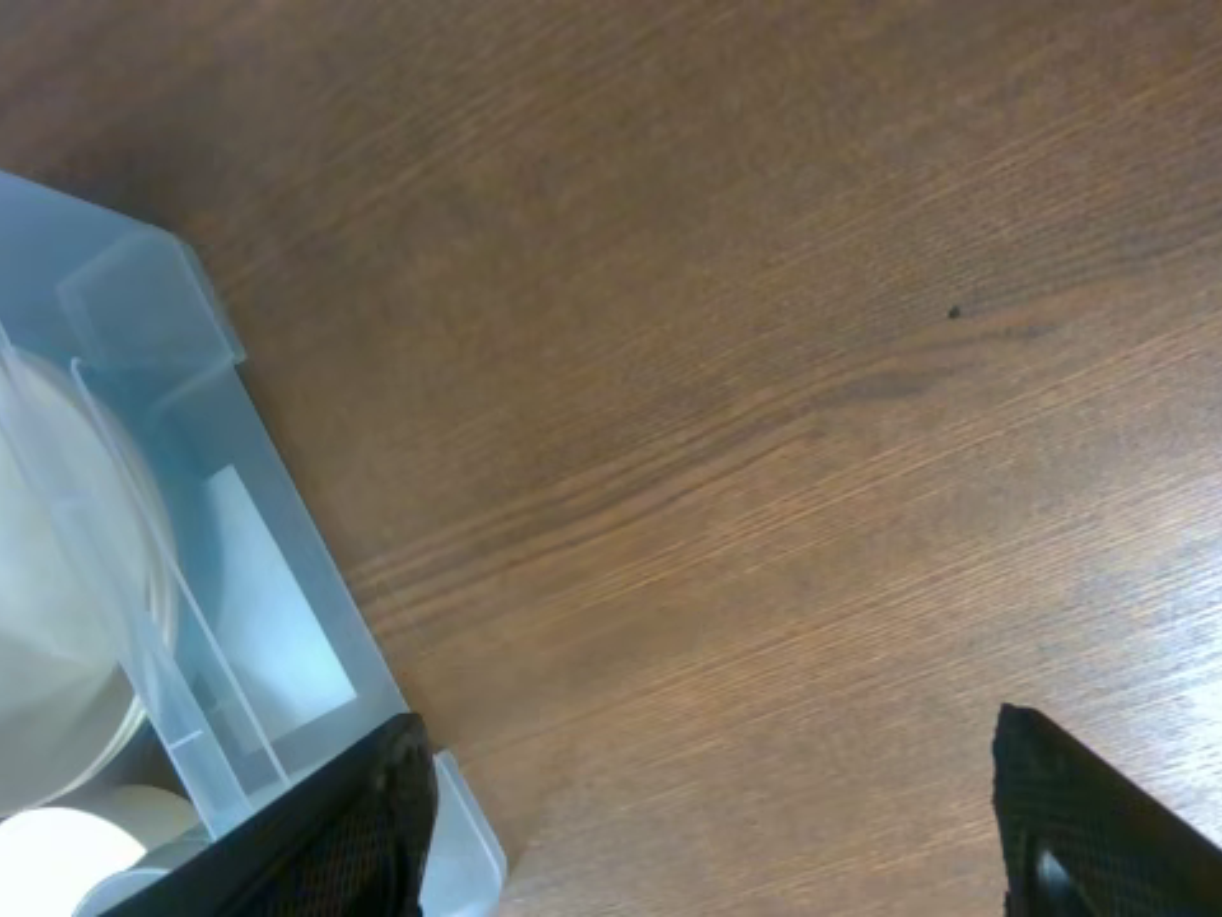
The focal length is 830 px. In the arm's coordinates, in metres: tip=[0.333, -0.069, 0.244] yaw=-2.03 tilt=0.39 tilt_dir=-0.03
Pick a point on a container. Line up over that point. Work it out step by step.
Container: at (67, 289)
Going straight down, the gripper lands at: (802, 498)
Gap right in the image ≈ -0.279 m
Gap up in the image ≈ 0.082 m
Image right, in the arm's axes = (cos(yaw), sin(yaw)) = (cos(-2.03), sin(-2.03)) = (-0.443, -0.896)
Image up, in the arm's axes = (-sin(yaw), cos(yaw)) = (0.896, -0.443)
Move = gap right × image right + gap up × image up = -0.279 × (-0.443, -0.896) + 0.082 × (0.896, -0.443) = (0.197, 0.214) m
Target = tip + move = (0.333, -0.069) + (0.197, 0.214) = (0.530, 0.145) m
Length of the move = √(0.197² + 0.214²) = 0.291 m
Lined up already (within 0.02 m)? 0.291 ≥ 0.02, so no
